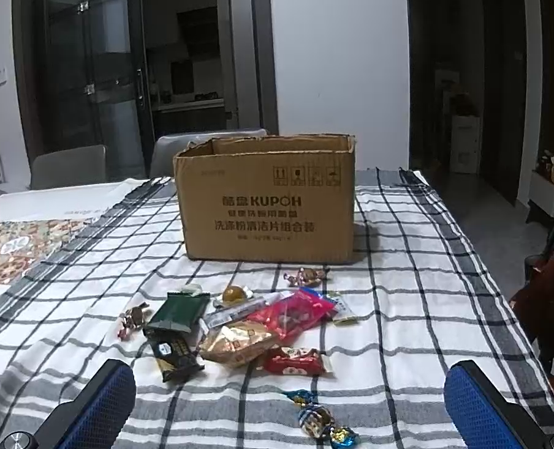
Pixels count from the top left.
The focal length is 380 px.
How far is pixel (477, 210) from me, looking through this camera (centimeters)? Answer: Pixel (477, 210) sits about 257.1 cm away.
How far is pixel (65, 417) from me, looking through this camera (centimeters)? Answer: Pixel (65, 417) sits about 7.3 cm away.
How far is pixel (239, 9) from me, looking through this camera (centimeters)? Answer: Pixel (239, 9) sits about 165.3 cm away.
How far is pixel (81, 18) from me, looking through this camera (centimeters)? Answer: Pixel (81, 18) sits about 169.9 cm away.
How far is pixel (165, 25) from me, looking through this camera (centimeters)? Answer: Pixel (165, 25) sits about 352.9 cm away.
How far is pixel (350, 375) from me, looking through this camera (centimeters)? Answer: Pixel (350, 375) sits about 30.6 cm away.
